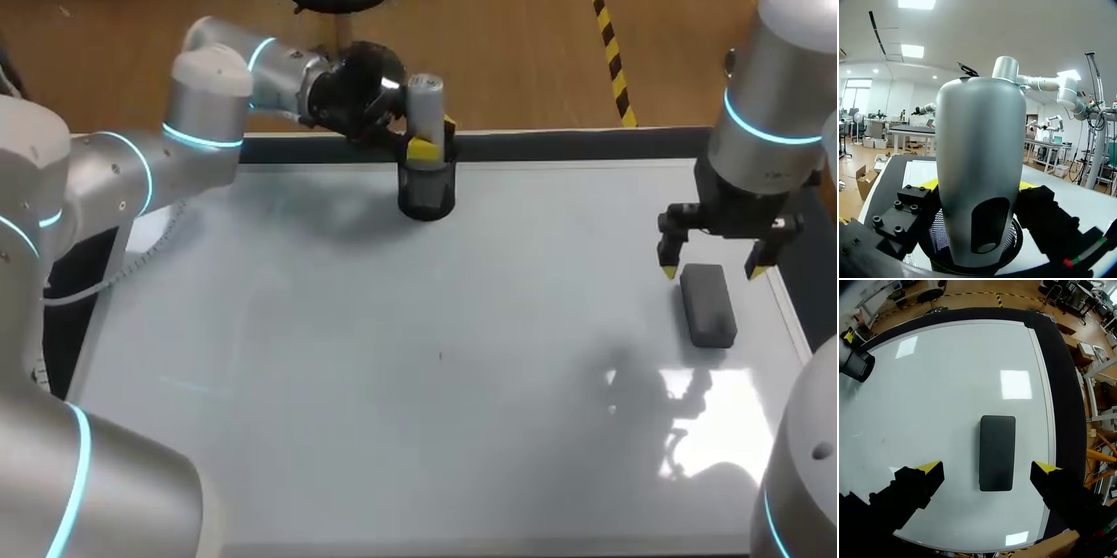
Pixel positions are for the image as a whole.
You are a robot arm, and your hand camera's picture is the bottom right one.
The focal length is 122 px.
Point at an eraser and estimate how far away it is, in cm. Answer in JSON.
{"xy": [998, 452], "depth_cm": 15.7}
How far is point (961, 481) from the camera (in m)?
0.19
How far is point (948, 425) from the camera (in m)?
0.20
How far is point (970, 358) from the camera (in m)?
0.21
